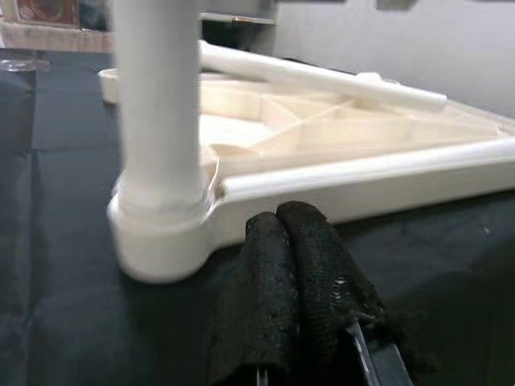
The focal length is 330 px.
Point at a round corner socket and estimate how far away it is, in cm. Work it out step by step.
Pixel: (159, 249)
Opposite edges: (114, 236), (211, 250)
Apparent size = √((211 - 114)² + (250 - 236)²) = 98 px
Real size ≈ 5.2 cm
Depth = focal length · real size / apparent size = 330 · 5.2 / 98 = 17.5 cm
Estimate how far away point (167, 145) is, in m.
0.147
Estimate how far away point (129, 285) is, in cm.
17.3
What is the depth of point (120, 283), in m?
0.174
